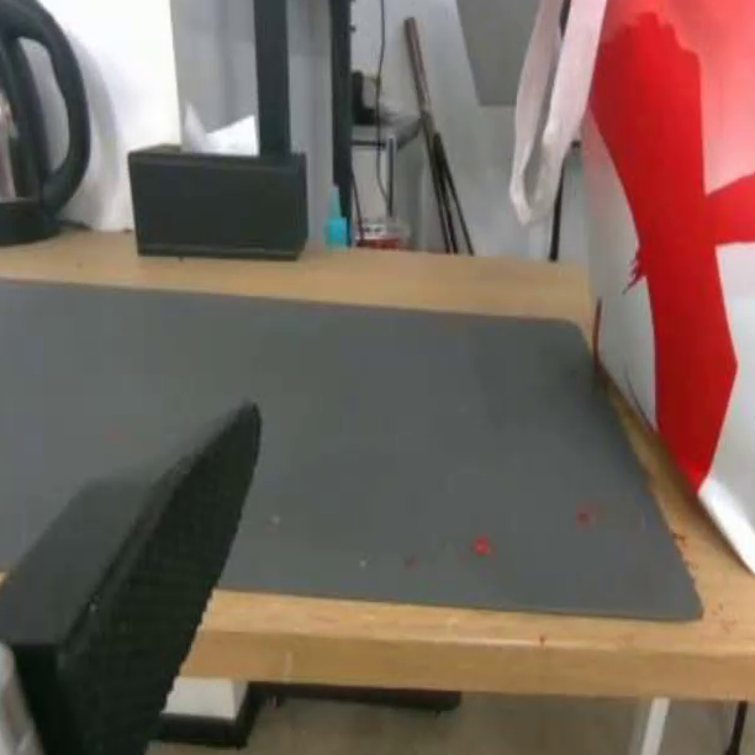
> how long is the black tissue box actually, not in the image
(in centimetres) Roughly is fine.
about 21 cm
> how far away is the black tissue box from the camera in this shot
(in centimetres) Roughly is fine.
about 76 cm
